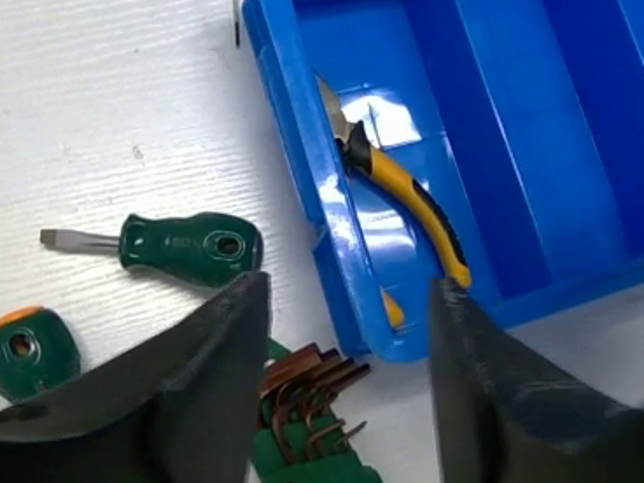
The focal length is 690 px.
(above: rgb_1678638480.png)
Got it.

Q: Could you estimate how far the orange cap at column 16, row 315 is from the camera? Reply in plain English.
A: It's 0.284 m away.
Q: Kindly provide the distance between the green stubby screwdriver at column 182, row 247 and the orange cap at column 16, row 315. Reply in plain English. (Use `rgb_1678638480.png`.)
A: It's about 0.070 m.
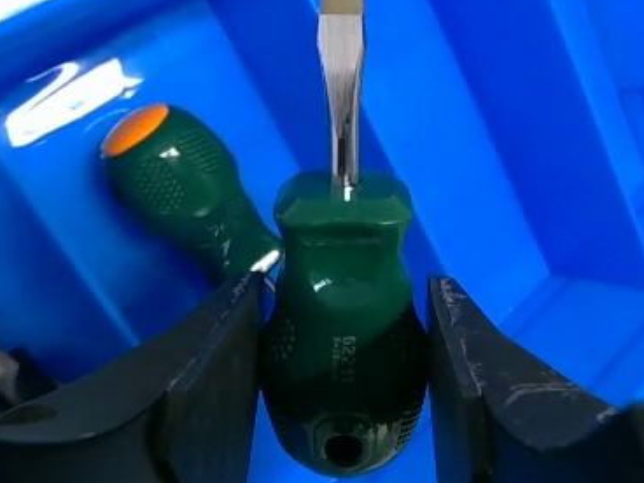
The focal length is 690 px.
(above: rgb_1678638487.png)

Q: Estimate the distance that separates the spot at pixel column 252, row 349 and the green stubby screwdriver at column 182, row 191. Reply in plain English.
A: Close to 0.063 m.
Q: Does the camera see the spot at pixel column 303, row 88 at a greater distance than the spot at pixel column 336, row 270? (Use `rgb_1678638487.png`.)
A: yes
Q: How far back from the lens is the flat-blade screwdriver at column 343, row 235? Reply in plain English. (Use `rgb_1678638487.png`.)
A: That's 0.124 m.
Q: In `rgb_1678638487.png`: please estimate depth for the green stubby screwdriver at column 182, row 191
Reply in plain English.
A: Somewhere near 0.187 m.
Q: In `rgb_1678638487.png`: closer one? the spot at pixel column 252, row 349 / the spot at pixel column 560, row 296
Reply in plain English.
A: the spot at pixel column 252, row 349
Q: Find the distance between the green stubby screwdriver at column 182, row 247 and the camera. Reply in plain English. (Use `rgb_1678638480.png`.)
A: Looks like 0.298 m.
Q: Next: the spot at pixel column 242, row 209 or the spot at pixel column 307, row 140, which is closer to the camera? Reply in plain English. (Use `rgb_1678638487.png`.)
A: The spot at pixel column 242, row 209, it seems.
